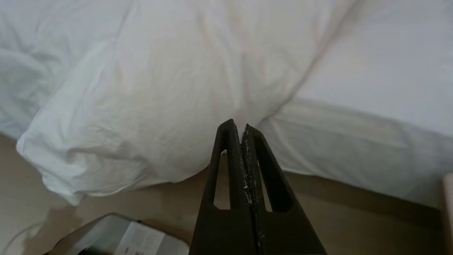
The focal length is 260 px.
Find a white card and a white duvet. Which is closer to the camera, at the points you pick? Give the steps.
White card: at (140, 242), depth ≈ 67.4 cm
White duvet: at (108, 80), depth ≈ 39.1 cm
Compare the depths: 39.1 < 67.4
Answer: white duvet
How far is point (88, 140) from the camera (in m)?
0.402
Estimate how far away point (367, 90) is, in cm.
46.6
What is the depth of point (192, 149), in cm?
47.9
